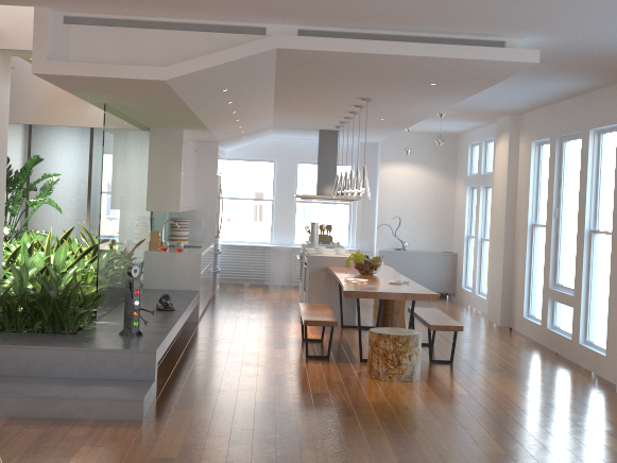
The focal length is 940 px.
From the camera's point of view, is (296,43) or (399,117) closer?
(296,43)

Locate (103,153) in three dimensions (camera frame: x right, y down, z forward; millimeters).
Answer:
(-1776, -678, 8188)

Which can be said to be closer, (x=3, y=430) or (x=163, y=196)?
(x=3, y=430)

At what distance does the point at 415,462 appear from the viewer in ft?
18.3

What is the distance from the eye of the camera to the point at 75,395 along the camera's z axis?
628 cm

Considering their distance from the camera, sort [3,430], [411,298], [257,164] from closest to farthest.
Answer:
1. [3,430]
2. [411,298]
3. [257,164]

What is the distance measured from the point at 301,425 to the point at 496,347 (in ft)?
14.3

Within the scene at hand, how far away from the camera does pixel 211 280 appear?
13.5 m

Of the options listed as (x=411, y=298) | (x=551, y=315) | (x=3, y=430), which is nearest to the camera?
(x=3, y=430)

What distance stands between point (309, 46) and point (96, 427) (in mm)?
2858

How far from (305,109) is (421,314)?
274cm

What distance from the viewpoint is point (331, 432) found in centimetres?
619

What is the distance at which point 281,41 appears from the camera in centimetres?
632

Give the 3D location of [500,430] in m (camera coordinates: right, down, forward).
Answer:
(1.31, 1.36, 6.44)

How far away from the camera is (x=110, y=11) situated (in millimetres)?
6257

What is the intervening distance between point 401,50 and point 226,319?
19.5 feet

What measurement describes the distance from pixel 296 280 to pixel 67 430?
10369 mm

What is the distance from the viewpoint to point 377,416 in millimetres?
6699

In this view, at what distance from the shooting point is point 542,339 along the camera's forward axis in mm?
10587

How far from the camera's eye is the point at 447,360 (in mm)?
9084

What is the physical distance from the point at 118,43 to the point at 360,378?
11.5 ft

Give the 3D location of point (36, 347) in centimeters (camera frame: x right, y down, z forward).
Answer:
(-195, 83, 683)

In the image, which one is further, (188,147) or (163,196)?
(188,147)
